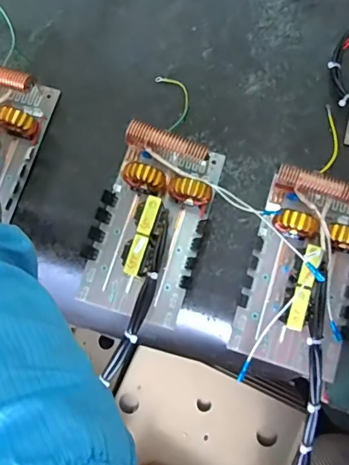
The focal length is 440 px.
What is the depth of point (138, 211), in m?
0.495
